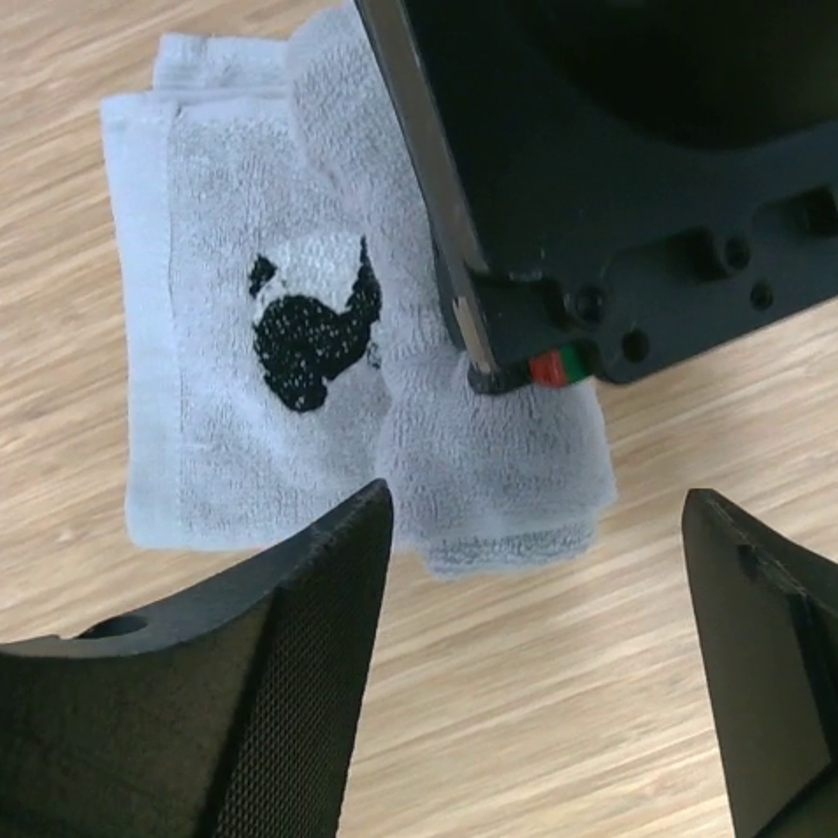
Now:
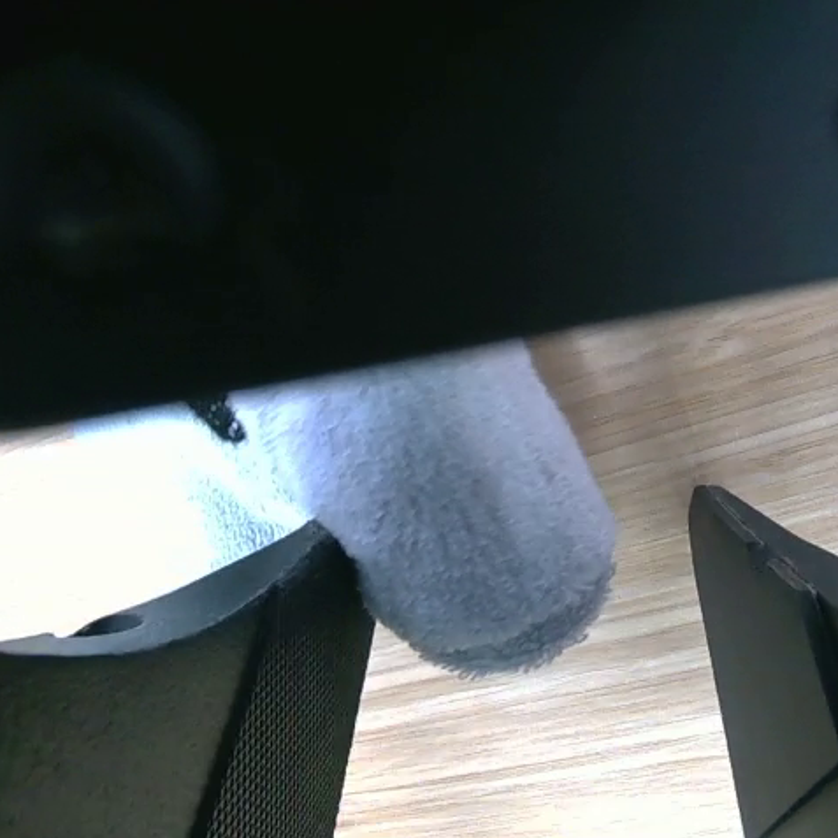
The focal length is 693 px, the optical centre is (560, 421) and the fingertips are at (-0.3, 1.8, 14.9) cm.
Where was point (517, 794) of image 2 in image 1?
[463, 745]
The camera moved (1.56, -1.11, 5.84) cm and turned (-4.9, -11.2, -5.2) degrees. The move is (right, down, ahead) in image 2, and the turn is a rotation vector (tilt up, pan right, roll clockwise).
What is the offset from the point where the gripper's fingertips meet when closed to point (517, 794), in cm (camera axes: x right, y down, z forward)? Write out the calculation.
Same point in image 1: (463, 745)
Lens distortion: small
With the camera's turn undone = (463, 745) rotated by (4.9, 11.2, 5.2) degrees = (575, 669)
Shift in y = 669 − 794 = -125 px
Pixels from centre = 669 − 421 = 248 px
Depth = (focal length × move down − pixels from centre × move ahead) ÷ shift = (693 × (-1.11) − 248 × 5.84) ÷ (-125) = (-769.23 − 1448.32) ÷ (-125) = -2217.55 ÷ (-125) = 17.7 cm
Right of the camera = (x − centre x) × depth ÷ focal length = (517 − 560) × 17.7 ÷ 693 = -1.1 cm
Down from the camera = (y − centre y) × depth ÷ focal length = (794 − 421) × 17.7 ÷ 693 = 9.5 cm
From the fingertips = (right, down, depth) − fingertips = (-1.1, 9.5, 17.7) − (-0.3, 1.8, 14.9) = (-0.8, 7.7, 2.8) cm
Is that point where the fingertips would close? no
